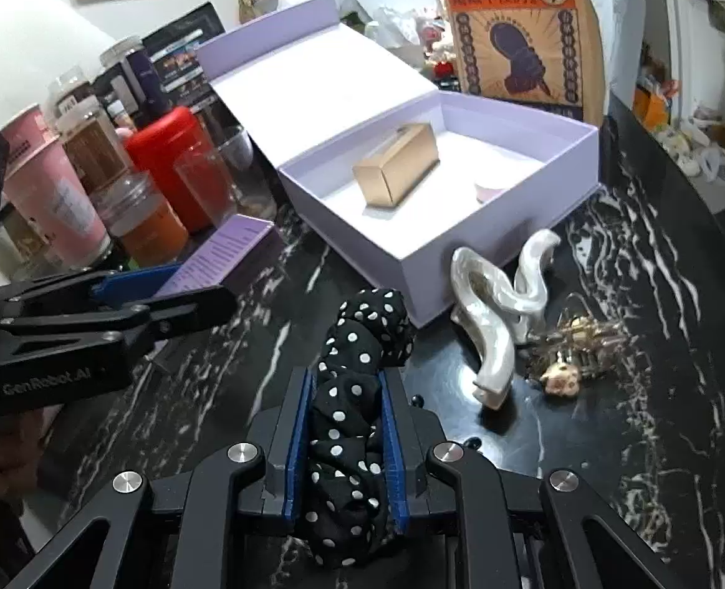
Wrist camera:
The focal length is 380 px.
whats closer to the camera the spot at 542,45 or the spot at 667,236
Closer: the spot at 667,236

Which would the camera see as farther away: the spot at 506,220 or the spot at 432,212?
The spot at 432,212.

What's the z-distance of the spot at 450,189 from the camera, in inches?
About 13.8 inches.

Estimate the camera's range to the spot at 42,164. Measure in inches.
Depth: 9.9 inches.

